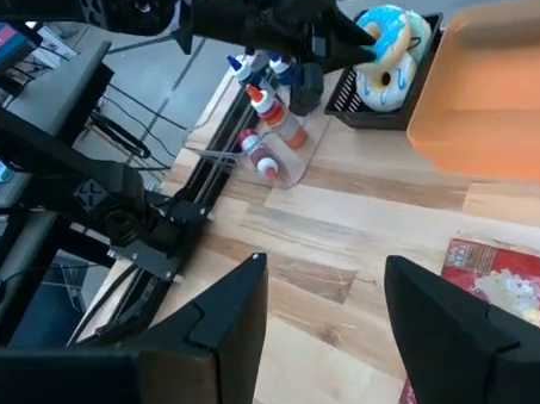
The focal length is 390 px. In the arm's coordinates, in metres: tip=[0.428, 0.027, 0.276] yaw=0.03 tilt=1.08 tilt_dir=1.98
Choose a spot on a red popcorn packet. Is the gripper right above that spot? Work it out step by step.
Red popcorn packet: pixel (520, 280)
Spot straight below the gripper: (510, 397)
Gap right in the image: about 0.036 m
Gap up in the image: about 0.085 m
Image right, in the arm's axes = (cos(yaw), sin(yaw)) = (cos(0.03), sin(0.03)) = (1.000, 0.030)
Image up, in the arm's axes = (-sin(yaw), cos(yaw)) = (-0.030, 1.000)
Move = gap right * image right + gap up * image up = 0.036 * (1.000, 0.030) + 0.085 * (-0.030, 1.000) = (0.033, 0.086) m
Target = tip + move = (0.428, 0.027) + (0.033, 0.086) = (0.461, 0.113) m
Length of the move = sqrt(0.033^2 + 0.086^2) = 0.092 m
Lined up (within 0.02 m)? 0.092 >= 0.02, so no
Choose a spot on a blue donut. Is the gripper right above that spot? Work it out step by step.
Blue donut: pixel (384, 22)
Spot straight below the gripper: (510, 397)
Gap right in the image: about -0.005 m
Gap up in the image: about 0.397 m
Image right, in the arm's axes = (cos(yaw), sin(yaw)) = (cos(0.03), sin(0.03)) = (1.000, 0.030)
Image up, in the arm's axes = (-sin(yaw), cos(yaw)) = (-0.030, 1.000)
Move = gap right * image right + gap up * image up = -0.005 * (1.000, 0.030) + 0.397 * (-0.030, 1.000) = (-0.017, 0.397) m
Target = tip + move = (0.428, 0.027) + (-0.017, 0.397) = (0.411, 0.424) m
Length of the move = sqrt((-0.017)^2 + 0.397^2) = 0.397 m
Lined up (within 0.02 m)? 0.397 >= 0.02, so no
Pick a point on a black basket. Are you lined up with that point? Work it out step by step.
Black basket: pixel (345, 106)
Spot straight below the gripper: (510, 397)
Gap right in the image: about -0.090 m
Gap up in the image: about 0.353 m
Image right, in the arm's axes = (cos(yaw), sin(yaw)) = (cos(0.03), sin(0.03)) = (1.000, 0.030)
Image up, in the arm's axes = (-sin(yaw), cos(yaw)) = (-0.030, 1.000)
Move = gap right * image right + gap up * image up = -0.090 * (1.000, 0.030) + 0.353 * (-0.030, 1.000) = (-0.101, 0.350) m
Target = tip + move = (0.428, 0.027) + (-0.101, 0.350) = (0.327, 0.377) m
Length of the move = sqrt((-0.101)^2 + 0.350^2) = 0.364 m
Lined up (within 0.02 m)? 0.364 >= 0.02, so no
